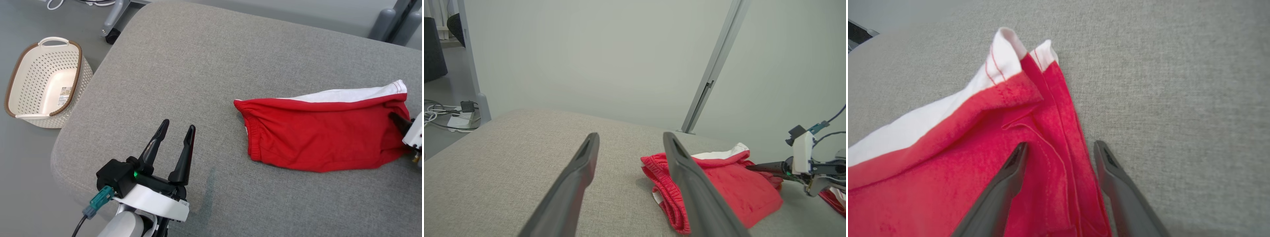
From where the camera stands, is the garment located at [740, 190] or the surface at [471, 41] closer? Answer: garment located at [740, 190]
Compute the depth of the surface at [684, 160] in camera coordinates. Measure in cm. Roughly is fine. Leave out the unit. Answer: 8
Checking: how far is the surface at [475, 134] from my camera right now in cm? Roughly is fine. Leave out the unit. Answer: 32
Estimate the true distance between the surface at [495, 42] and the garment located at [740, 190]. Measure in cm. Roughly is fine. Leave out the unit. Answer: 92
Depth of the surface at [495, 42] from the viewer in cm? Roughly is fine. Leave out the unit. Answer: 61
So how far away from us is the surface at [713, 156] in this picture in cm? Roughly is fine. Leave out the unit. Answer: 36
